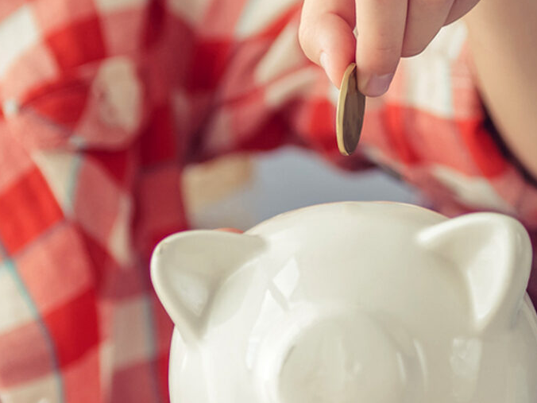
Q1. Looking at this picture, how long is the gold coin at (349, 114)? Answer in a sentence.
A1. End to end, the gold coin at (349, 114) spans about 25 millimetres.

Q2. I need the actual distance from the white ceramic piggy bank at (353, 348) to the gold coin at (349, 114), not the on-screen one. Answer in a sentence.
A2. The real-world distance between the white ceramic piggy bank at (353, 348) and the gold coin at (349, 114) is approximately 68 millimetres.

